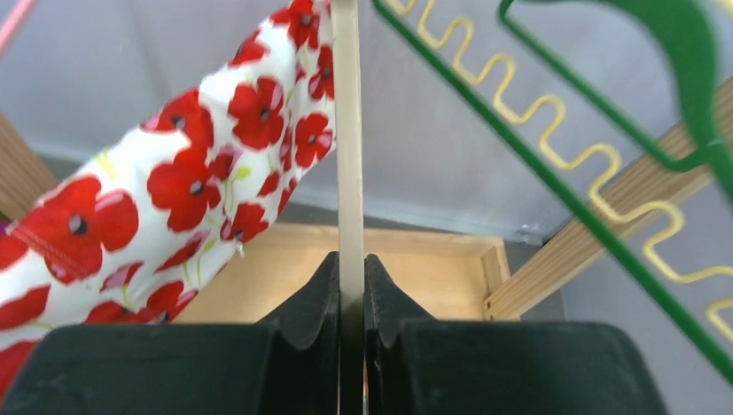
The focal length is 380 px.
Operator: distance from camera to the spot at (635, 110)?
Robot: about 49.4 centimeters
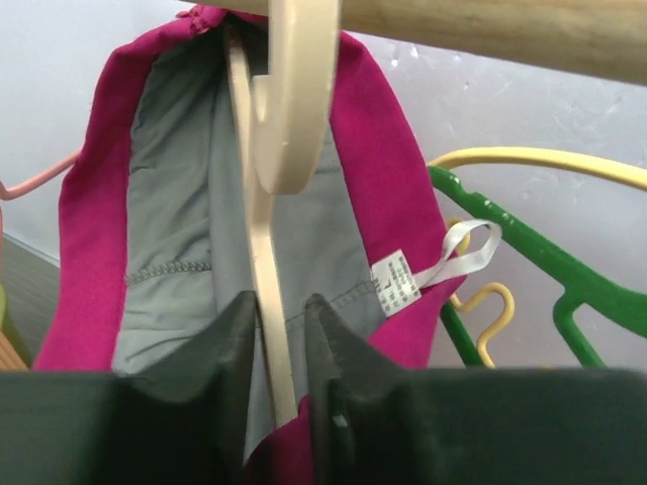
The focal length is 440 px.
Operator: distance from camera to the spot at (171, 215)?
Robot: about 18.5 centimeters
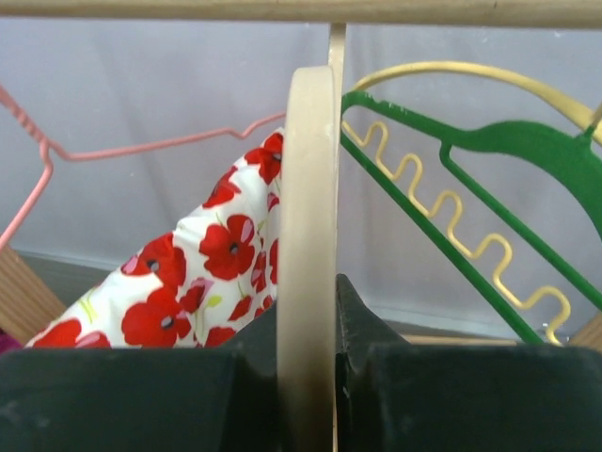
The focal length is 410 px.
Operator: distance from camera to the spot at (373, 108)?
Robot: about 33.2 centimeters
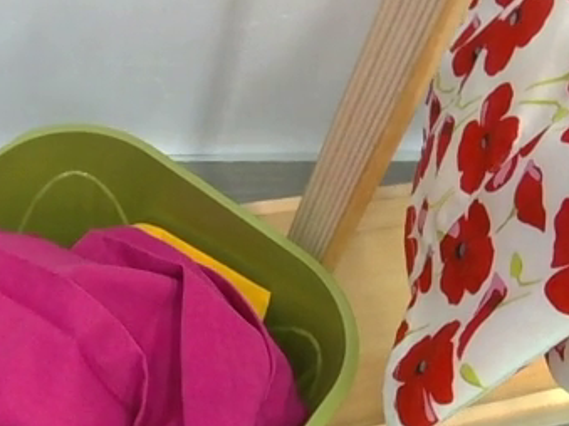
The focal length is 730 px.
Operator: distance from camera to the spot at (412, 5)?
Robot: about 38.4 centimeters
